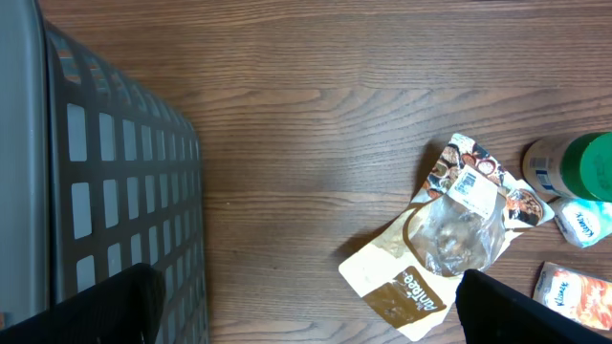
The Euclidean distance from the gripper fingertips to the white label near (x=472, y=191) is two hundred eighty-four millimetres.
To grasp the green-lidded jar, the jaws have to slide right.
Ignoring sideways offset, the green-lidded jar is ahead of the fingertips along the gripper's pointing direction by one hundred ninety-nine millimetres.
